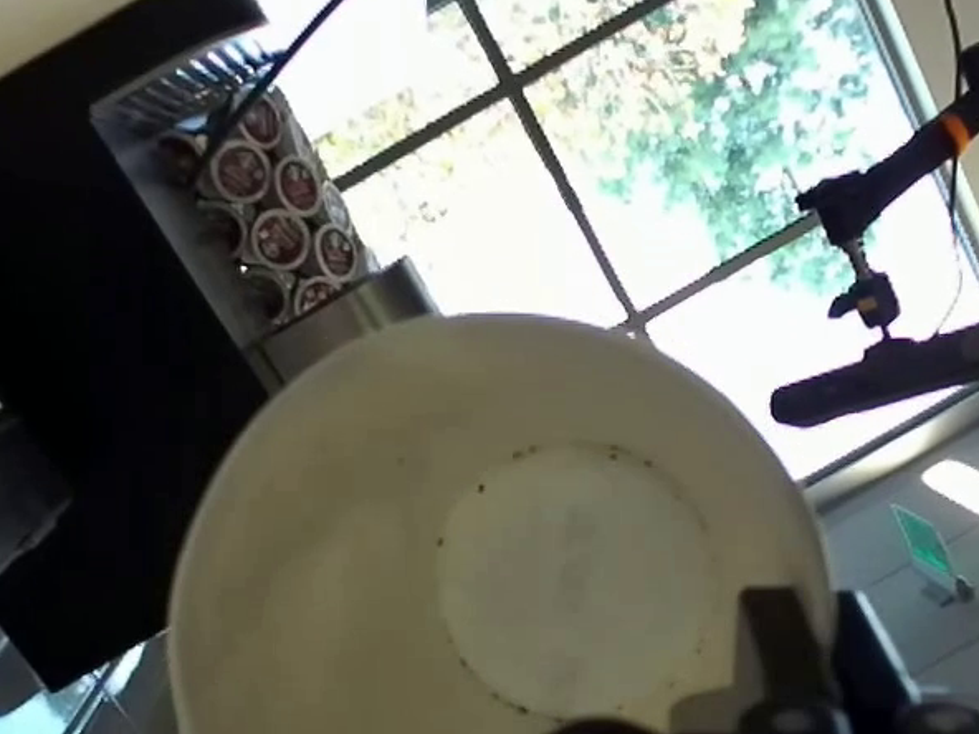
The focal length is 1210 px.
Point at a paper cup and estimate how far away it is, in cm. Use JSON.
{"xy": [533, 586], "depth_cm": 20.3}
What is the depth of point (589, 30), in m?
3.754
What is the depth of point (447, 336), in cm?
18.2
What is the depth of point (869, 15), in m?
3.771
